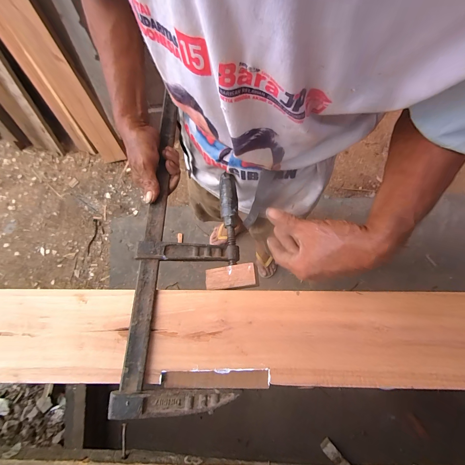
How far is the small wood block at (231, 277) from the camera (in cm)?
38.2
